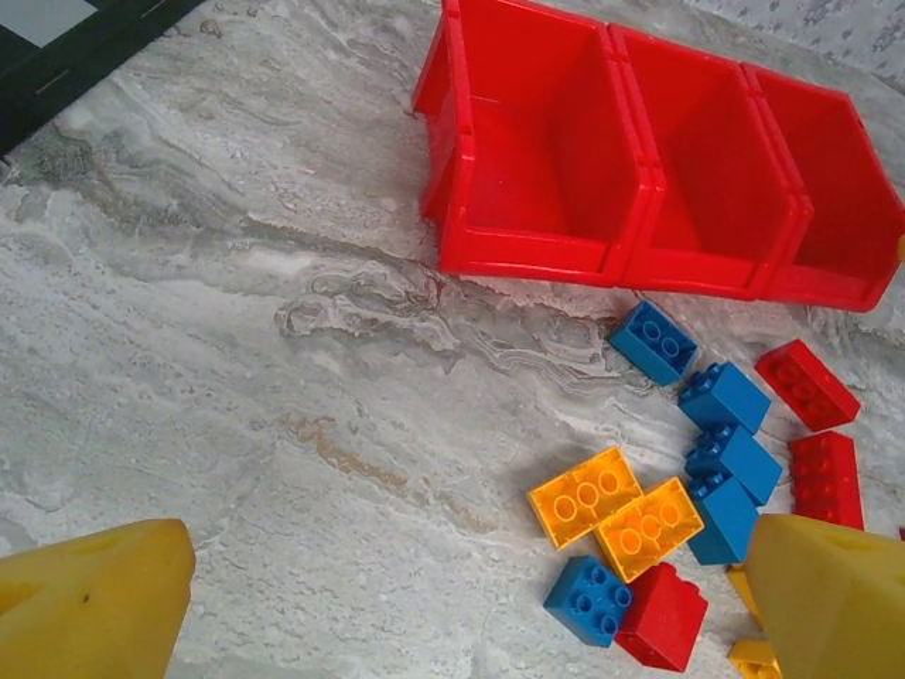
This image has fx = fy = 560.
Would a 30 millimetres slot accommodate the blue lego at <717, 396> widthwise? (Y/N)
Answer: N
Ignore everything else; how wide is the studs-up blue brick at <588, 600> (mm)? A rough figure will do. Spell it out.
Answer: thirty-six millimetres
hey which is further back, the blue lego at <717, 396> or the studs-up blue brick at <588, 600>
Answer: the blue lego
